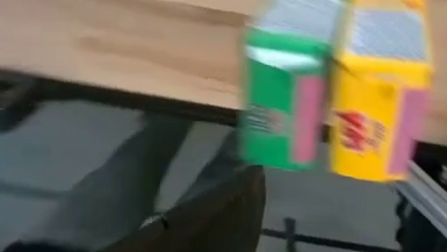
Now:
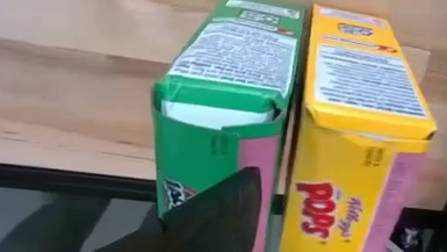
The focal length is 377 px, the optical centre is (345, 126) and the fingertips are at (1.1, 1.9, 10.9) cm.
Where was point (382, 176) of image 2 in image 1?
[395, 107]
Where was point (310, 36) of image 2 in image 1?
out of view
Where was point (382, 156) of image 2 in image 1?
[394, 92]
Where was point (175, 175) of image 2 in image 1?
[255, 102]
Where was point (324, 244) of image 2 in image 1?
[361, 157]
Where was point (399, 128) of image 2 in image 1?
[406, 70]
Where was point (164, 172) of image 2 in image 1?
[246, 100]
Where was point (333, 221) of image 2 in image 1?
[366, 139]
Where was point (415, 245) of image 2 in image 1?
out of view
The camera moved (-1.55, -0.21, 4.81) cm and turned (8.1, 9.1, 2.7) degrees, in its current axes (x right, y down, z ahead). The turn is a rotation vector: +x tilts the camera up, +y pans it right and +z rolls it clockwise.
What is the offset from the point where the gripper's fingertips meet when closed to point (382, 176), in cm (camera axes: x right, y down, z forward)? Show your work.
Same point in image 1: (395, 107)
Lens distortion: small
Without the rotation = (395, 107) rotated by (-8.1, -9.1, -2.7) degrees = (335, 160)
Shift in x = 335 − 382 = -47 px
Pixels from centre = 335 − 345 = -10 px
Depth = (focal length × move right − pixels from centre × move ahead) / shift = (377 × (-1.55) − (-10) × 4.81) / (-47) = (-584.35 − (-48.1)) / (-47) = -536.25 / (-47) = 11.4 cm
Right of the camera = (x − centre x) × depth / focal length = (382 − 345) × 11.4 / 377 = 1.1 cm
Down from the camera = (y − centre y) × depth / focal length = (176 − 126) × 11.4 / 377 = 1.5 cm
Offset = (right, down, depth) − fingertips = (1.1, 1.5, 11.4) − (1.1, 1.9, 10.9) = (0.0, -0.4, 0.5) cm
Would closing now pinch that exact spot? maybe
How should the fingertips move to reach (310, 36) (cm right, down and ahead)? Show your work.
Same point in image 1: out of view, so can't triangulate
Estimated depth ≈ 16.8 cm
Right of the camera = (x − centre x) × depth / focal length = (310 − 345) × 16.8 / 377 = -1.6 cm
Down from the camera = (y − centre y) × depth / focal length = (36 − 126) × 16.8 / 377 = -4.0 cm
Offset = (right, down, depth) − fingertips = (-1.6, -4.0, 16.8) − (1.1, 1.9, 10.9) = (-2.7, -5.9, 5.9) cm
Would closing now pinch that exact spot? no
